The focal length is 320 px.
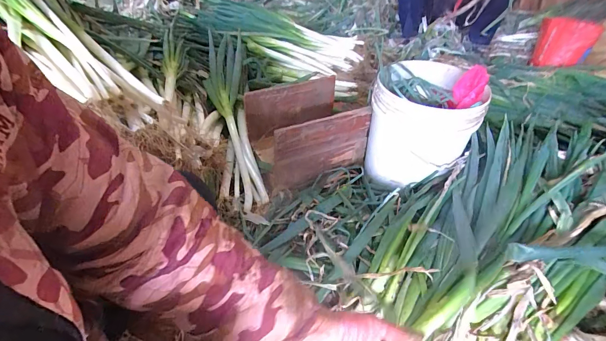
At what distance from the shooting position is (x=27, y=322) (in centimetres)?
17.9

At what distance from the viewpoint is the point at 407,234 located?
2.522 feet

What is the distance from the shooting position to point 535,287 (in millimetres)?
602

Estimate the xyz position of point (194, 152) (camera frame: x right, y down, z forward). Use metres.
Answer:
(-0.285, -0.047, 0.833)

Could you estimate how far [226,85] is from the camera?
4.370 feet

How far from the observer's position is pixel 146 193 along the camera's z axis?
29.9cm

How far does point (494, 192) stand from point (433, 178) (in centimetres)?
16.5

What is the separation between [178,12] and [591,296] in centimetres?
231.7

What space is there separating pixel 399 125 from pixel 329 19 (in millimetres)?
1707

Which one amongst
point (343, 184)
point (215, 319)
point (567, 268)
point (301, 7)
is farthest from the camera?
point (301, 7)

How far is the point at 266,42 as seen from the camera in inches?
59.10

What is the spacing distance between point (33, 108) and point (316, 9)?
250.4 centimetres

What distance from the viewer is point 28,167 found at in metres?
0.21

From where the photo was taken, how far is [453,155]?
2.859 feet

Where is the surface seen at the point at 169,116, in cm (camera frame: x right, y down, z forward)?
(-33.5, -13.5, 79.4)

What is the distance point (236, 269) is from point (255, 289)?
0.104ft

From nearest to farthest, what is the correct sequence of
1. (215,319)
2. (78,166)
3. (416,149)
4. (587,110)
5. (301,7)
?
(78,166) → (215,319) → (416,149) → (587,110) → (301,7)

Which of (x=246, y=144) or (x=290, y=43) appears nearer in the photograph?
(x=246, y=144)

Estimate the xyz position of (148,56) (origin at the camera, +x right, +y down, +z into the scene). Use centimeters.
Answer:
(-49.6, -36.7, 101.8)

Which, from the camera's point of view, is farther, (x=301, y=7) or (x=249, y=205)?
(x=301, y=7)

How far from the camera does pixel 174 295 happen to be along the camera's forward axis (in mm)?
325

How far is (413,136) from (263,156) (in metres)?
0.49
